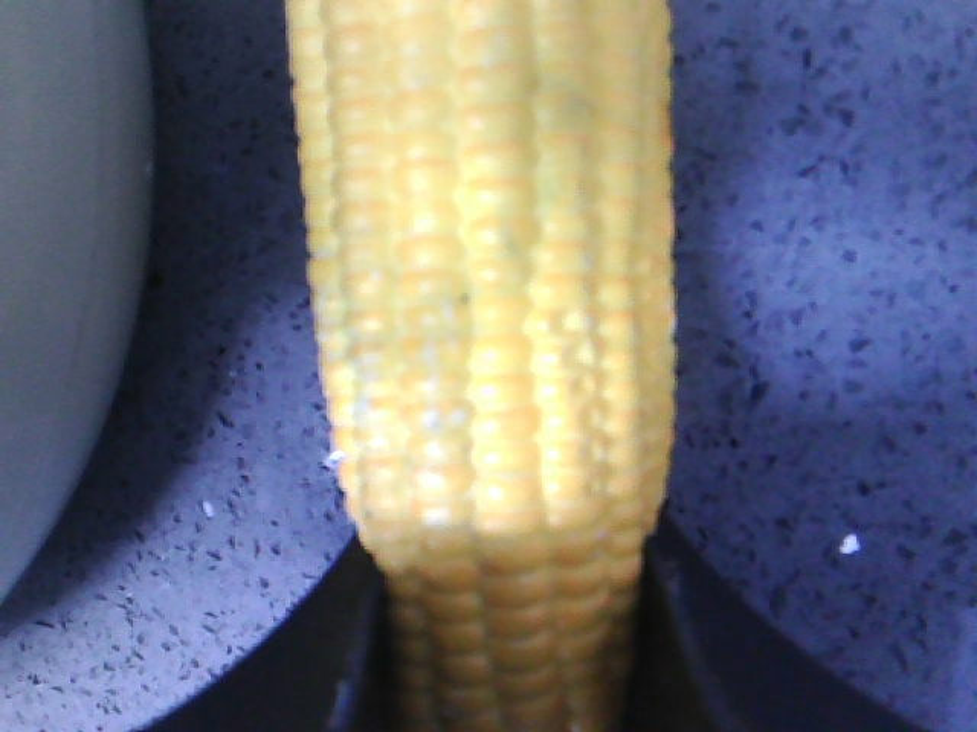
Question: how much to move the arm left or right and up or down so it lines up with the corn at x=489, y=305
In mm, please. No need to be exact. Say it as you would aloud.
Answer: left by two millimetres, up by forty-eight millimetres

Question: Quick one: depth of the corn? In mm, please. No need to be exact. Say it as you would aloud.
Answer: seventy-nine millimetres

